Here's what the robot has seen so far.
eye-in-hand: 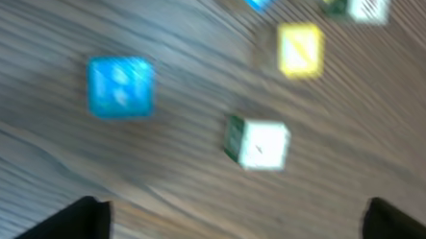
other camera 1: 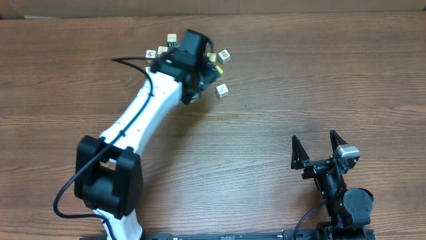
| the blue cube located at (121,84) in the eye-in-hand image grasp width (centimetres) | 3.4 |
